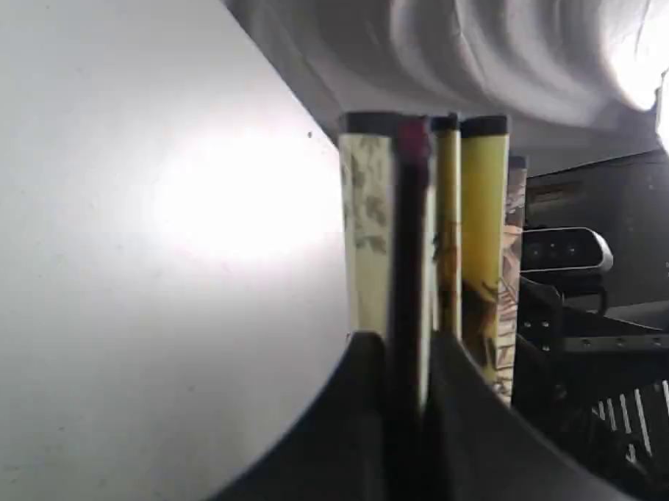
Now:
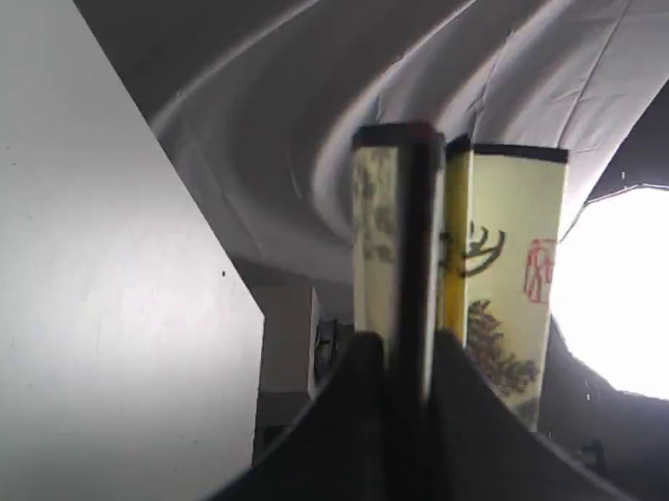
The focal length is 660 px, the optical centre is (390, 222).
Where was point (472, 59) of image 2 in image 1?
out of view
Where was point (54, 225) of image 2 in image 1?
[108, 78]
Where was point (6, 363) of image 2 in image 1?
[89, 224]
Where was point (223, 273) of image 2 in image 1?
[309, 134]
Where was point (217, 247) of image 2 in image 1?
[298, 108]
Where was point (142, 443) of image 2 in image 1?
[256, 302]
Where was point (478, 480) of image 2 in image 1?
on the gripper
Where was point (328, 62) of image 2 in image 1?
out of view
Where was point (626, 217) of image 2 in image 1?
out of view
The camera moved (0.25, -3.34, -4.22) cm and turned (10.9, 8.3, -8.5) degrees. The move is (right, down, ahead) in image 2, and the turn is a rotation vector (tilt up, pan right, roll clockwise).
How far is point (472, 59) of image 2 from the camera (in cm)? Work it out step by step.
Same point in image 1: out of view, so can't triangulate
Depth ~ 160.3 cm
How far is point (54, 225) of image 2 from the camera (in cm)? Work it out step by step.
Same point in image 1: (108, 78)
Lens distortion: small
Corrected for the turn = (108, 78) rotated by (-10.9, -8.3, 8.5) degrees = (14, 151)
Shift in y = 151 - 225 = -74 px
Pixels from centre = 151 - 222 = -71 px
Depth = (focal length * move down - pixels from centre * move ahead) / shift = (660 * (-3.34) - (-71) * (-4.22)) / (-74) = (-2204.4 - 299.62) / (-74) = -2504.02 / (-74) = 33.8 cm
